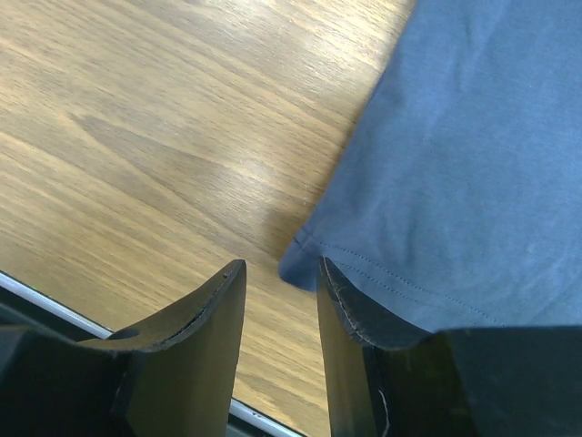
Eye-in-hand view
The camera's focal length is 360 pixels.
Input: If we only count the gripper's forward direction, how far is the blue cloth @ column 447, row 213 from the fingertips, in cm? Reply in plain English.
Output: 2.5 centimeters forward.
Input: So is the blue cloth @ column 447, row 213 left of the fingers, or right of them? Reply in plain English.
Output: It's right for the blue cloth @ column 447, row 213.
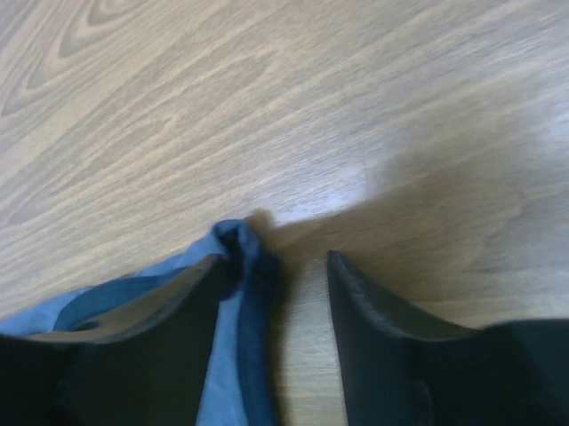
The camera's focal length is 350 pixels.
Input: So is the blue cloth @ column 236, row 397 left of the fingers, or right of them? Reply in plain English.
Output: It's left for the blue cloth @ column 236, row 397.
